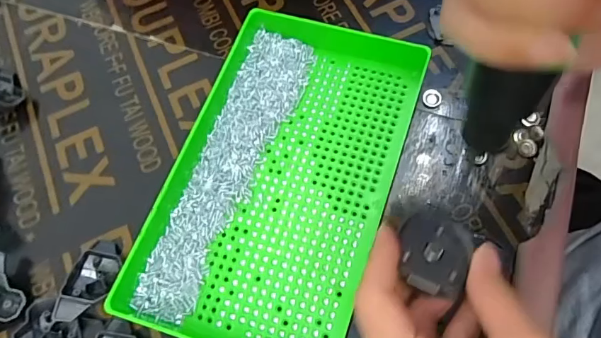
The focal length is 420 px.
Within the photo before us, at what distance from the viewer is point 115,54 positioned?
0.398 meters

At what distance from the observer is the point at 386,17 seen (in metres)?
0.375

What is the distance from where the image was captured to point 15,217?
1.164 feet

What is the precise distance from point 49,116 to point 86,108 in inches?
1.25

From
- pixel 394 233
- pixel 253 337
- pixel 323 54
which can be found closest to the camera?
pixel 394 233

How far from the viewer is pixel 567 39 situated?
11.3 cm

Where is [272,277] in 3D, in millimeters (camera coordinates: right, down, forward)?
(-18, 74, 289)

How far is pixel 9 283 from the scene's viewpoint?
31.9cm

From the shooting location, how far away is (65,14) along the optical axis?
42.5 centimetres

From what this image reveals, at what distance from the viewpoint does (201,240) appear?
301 millimetres

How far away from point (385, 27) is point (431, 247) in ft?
0.734

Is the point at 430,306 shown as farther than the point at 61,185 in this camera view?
No

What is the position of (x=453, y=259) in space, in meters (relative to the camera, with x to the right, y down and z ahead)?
(0.082, 0.048, 0.217)

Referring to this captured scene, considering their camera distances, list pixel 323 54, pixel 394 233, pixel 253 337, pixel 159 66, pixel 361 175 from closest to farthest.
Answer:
pixel 394 233, pixel 253 337, pixel 361 175, pixel 323 54, pixel 159 66

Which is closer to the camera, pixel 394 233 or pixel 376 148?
pixel 394 233

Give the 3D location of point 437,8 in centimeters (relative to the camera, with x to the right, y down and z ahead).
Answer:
(12.0, -14.1, 36.0)

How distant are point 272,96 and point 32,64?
230mm

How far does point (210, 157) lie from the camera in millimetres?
322

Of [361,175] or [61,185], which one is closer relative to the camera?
[361,175]

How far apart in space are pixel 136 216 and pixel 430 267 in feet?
0.751

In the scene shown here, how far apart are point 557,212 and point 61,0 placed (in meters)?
0.473

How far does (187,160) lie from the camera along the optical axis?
32.3 centimetres

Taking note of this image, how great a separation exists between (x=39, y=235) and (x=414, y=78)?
315 millimetres
